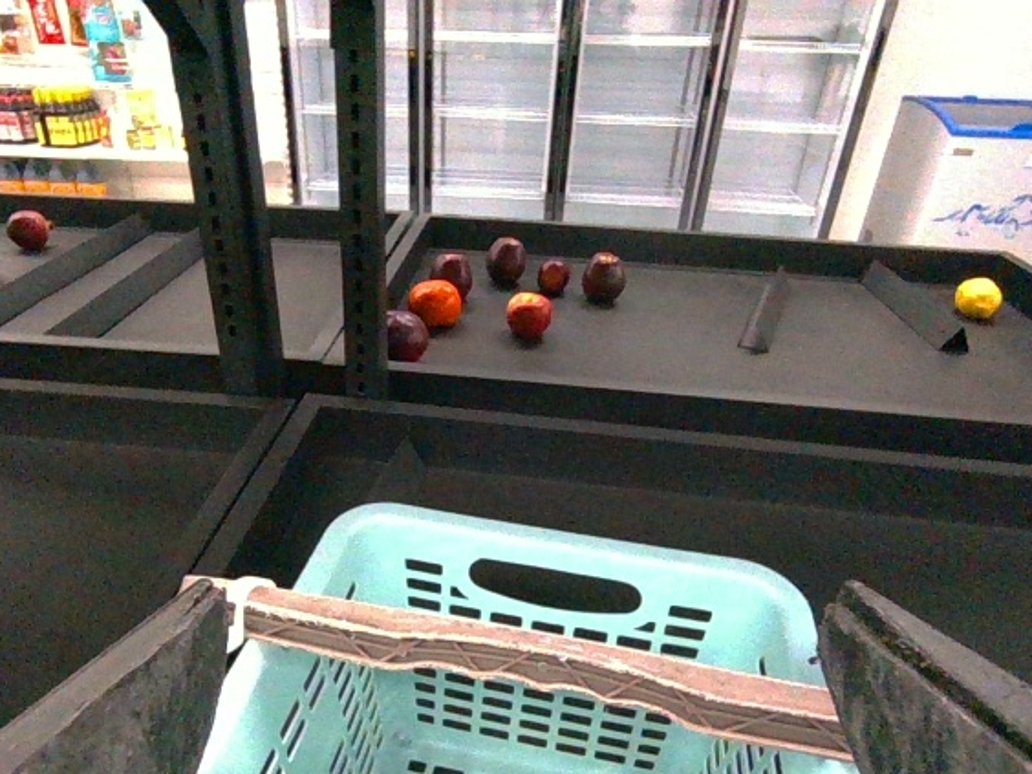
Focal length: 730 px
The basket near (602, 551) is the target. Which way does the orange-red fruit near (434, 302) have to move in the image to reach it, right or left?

Right.

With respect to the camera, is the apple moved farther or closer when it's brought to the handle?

Closer.

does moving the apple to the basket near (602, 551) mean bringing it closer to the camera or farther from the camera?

Closer.

